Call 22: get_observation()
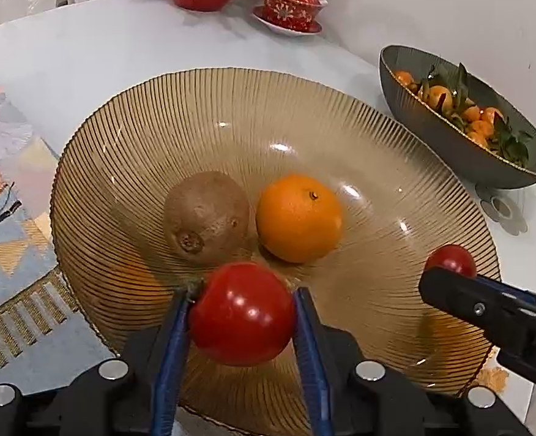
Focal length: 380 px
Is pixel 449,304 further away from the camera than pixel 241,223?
No
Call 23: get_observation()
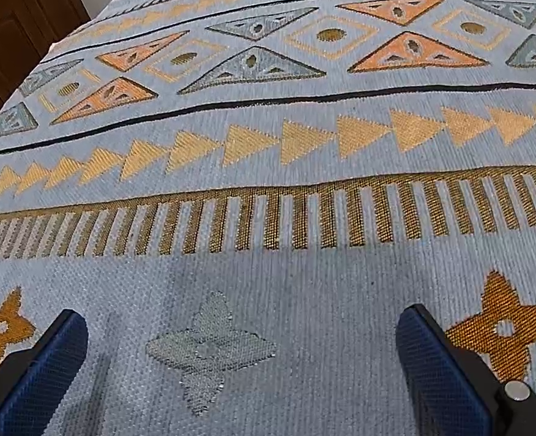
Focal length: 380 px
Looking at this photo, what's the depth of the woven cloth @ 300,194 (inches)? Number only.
6.0
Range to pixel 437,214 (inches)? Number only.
5.3
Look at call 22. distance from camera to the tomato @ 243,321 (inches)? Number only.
4.0
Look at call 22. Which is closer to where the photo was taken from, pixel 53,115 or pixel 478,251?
pixel 478,251
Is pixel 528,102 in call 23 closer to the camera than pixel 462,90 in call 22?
Yes
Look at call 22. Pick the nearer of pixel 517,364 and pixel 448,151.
pixel 517,364
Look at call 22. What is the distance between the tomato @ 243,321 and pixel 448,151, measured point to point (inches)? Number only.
12.9
